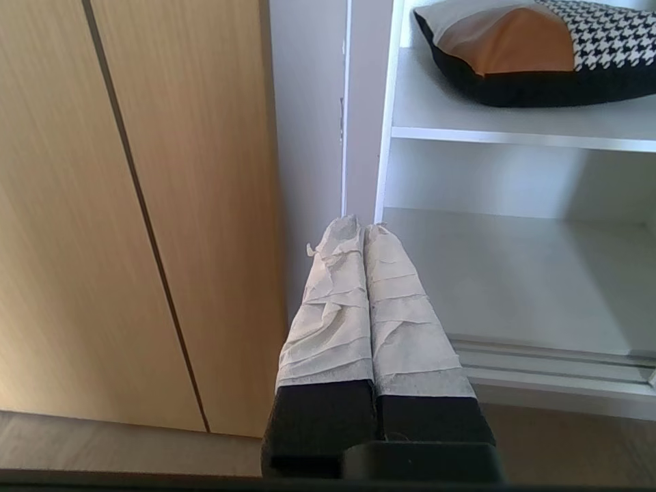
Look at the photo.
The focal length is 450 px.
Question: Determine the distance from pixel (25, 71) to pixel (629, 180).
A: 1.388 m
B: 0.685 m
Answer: A

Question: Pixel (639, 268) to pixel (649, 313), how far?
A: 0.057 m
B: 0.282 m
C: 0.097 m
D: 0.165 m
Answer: D

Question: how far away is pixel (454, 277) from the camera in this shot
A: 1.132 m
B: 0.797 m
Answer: A

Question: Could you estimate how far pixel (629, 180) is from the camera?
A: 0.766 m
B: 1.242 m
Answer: B

